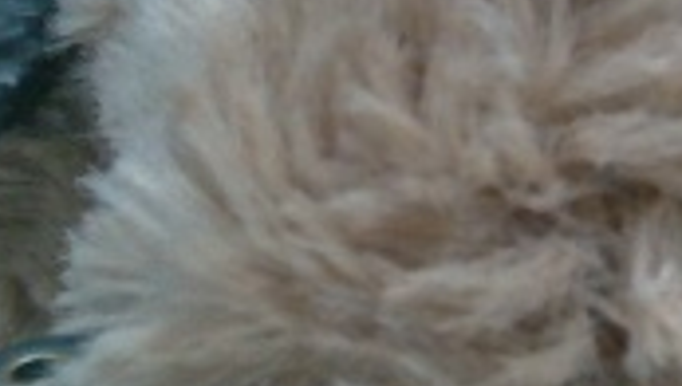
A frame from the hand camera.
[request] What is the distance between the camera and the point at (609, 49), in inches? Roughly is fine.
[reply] ~3in
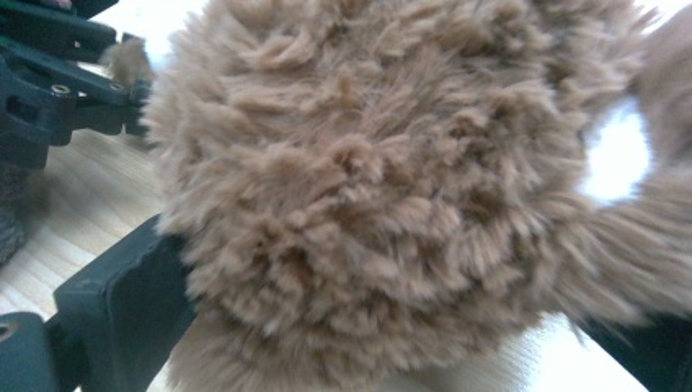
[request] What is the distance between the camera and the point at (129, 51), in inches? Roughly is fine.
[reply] ~7in
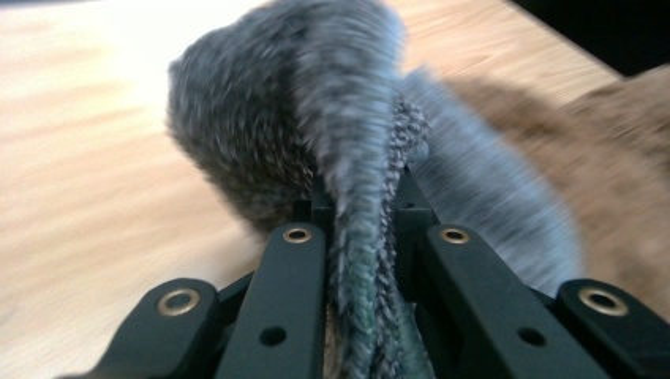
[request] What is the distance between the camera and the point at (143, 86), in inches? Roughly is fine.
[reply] ~11in
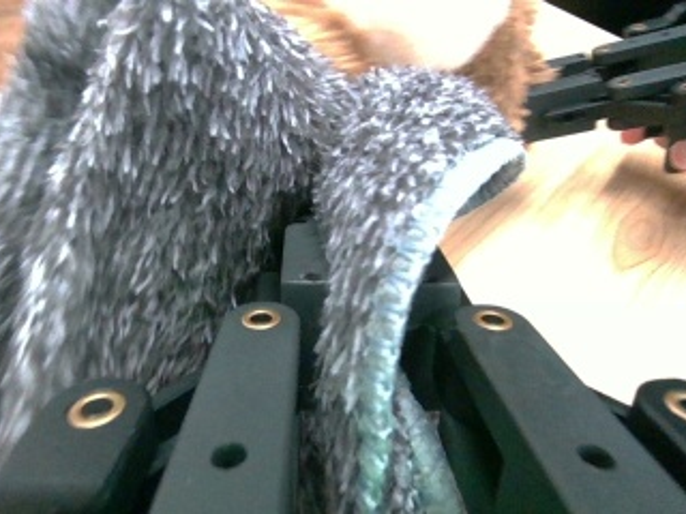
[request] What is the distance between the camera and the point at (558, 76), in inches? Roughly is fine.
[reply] ~8in
